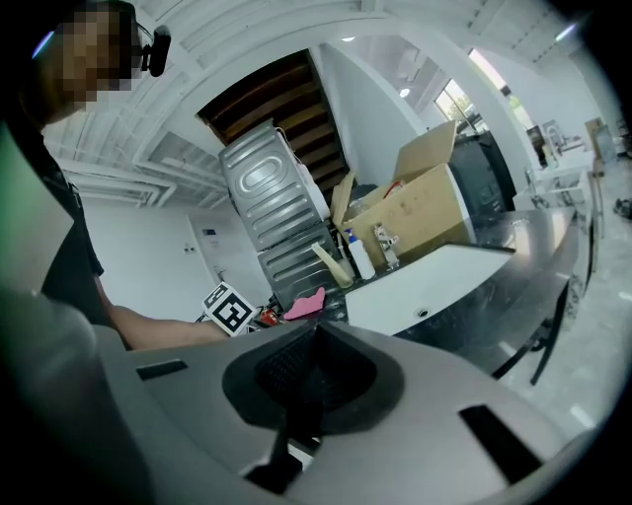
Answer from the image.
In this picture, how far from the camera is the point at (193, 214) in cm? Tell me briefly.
It's roughly 207 cm from the lens.
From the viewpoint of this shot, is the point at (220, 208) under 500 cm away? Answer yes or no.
yes
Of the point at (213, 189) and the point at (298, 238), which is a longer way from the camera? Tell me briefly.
Probably the point at (213, 189).
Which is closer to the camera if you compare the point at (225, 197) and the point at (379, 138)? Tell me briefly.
It's the point at (379, 138).
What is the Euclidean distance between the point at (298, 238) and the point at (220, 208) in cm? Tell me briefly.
Looks like 291 cm.
